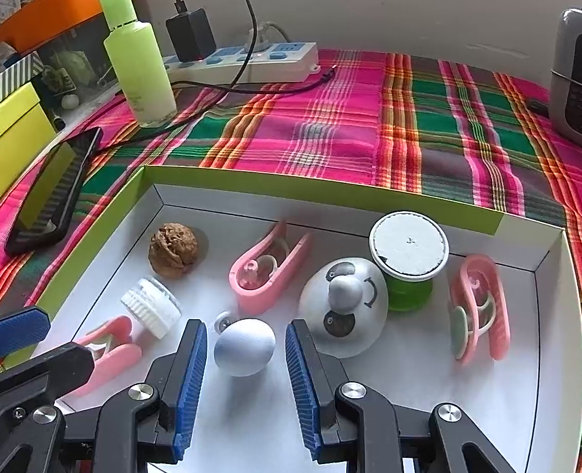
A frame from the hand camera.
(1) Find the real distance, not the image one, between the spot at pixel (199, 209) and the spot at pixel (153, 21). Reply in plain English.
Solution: I'd say 0.524 m.
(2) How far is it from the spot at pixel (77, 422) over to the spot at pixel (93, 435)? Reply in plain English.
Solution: Around 0.007 m.
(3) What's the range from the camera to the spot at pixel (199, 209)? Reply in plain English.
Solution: About 0.198 m from the camera.
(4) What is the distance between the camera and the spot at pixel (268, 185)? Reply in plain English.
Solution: It's roughly 0.165 m from the lens.
